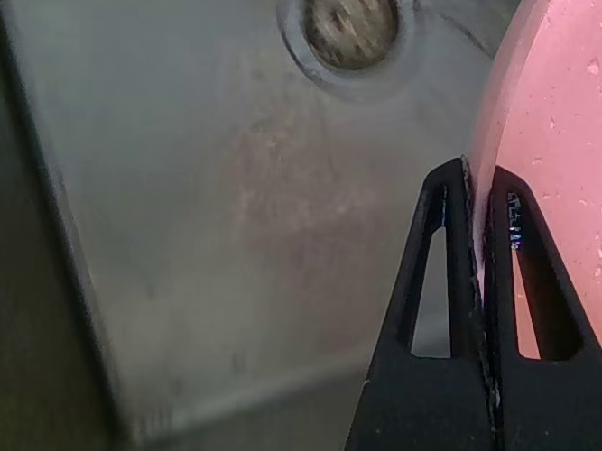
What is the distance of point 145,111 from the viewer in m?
0.45

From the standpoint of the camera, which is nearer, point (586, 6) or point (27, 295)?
point (586, 6)

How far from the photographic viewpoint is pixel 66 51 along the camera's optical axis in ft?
1.43

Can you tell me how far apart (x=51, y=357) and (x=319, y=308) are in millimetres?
196

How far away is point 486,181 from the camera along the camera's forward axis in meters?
0.11

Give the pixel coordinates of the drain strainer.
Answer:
[351, 19]

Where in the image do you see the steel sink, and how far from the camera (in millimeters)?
[212, 173], 460 millimeters

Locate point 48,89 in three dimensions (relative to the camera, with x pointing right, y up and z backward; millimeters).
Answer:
(-166, 92, -434)

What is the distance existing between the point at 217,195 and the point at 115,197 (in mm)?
69

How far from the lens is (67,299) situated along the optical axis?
1.363ft

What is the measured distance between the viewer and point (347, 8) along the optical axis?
0.48m

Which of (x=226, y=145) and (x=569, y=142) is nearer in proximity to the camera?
(x=569, y=142)

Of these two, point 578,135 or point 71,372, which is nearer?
point 578,135

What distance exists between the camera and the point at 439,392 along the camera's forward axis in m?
0.08

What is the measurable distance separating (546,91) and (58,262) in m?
0.35

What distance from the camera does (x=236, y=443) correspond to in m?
0.45

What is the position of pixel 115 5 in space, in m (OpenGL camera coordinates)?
(-0.127, 0.155, -0.441)

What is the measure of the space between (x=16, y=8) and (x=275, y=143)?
0.19 m

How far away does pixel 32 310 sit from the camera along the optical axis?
1.130 feet
